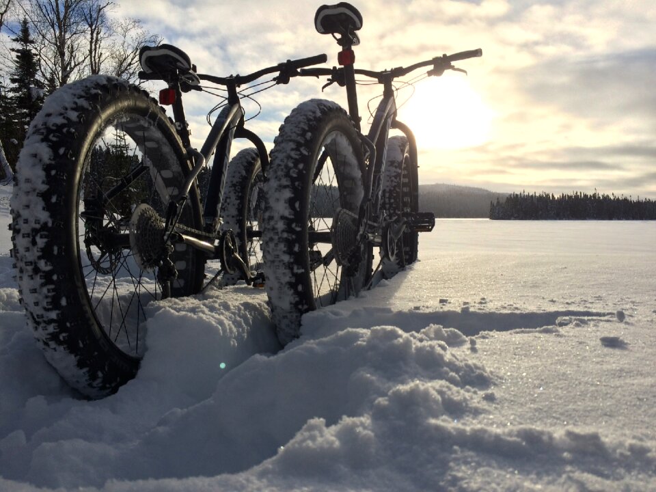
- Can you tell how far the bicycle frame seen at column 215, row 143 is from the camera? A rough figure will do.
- approximately 5 feet
